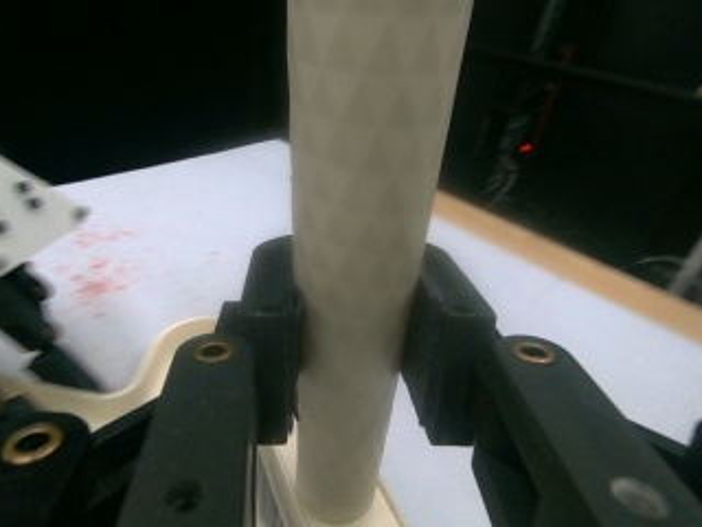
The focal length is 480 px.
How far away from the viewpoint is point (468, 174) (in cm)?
179.8

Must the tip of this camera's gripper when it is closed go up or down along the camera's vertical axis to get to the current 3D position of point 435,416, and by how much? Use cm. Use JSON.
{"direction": "down", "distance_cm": 1.9}

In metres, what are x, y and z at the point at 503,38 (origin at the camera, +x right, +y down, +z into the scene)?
(0.552, -0.824, 1.795)

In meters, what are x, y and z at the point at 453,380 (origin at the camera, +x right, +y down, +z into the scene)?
(0.016, 0.019, 0.080)

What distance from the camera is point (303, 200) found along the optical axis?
7.5 cm

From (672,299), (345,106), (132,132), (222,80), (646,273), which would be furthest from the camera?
(646,273)

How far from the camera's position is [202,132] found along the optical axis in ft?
4.483

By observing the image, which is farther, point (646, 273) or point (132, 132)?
point (646, 273)

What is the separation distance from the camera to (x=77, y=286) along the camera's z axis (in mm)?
331

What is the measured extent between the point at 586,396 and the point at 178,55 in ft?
4.441

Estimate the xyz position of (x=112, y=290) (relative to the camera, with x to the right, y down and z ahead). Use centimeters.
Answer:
(-17.5, 2.0, 33.4)

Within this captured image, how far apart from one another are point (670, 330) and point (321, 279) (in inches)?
16.14

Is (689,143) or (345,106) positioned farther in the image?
(689,143)

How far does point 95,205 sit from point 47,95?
0.767 metres

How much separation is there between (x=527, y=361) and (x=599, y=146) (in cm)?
190.8

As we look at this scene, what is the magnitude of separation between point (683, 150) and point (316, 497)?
5.794 ft

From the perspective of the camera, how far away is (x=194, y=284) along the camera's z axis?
35.6cm

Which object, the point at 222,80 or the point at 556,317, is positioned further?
the point at 222,80

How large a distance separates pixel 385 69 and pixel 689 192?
5.881ft

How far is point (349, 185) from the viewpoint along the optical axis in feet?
0.229

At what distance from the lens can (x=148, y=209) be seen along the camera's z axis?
17.36 inches

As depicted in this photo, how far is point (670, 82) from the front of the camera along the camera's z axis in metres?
1.617

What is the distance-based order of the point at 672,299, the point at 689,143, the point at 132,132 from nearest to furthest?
the point at 672,299 < the point at 132,132 < the point at 689,143

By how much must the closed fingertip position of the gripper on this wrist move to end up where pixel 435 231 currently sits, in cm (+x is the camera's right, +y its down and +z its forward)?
(8.4, -3.8, 37.0)

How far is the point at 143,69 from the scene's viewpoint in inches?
44.92

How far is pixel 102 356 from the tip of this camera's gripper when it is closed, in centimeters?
23.3

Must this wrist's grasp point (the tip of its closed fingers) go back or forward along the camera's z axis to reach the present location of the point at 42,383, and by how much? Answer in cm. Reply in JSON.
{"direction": "forward", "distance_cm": 11.8}
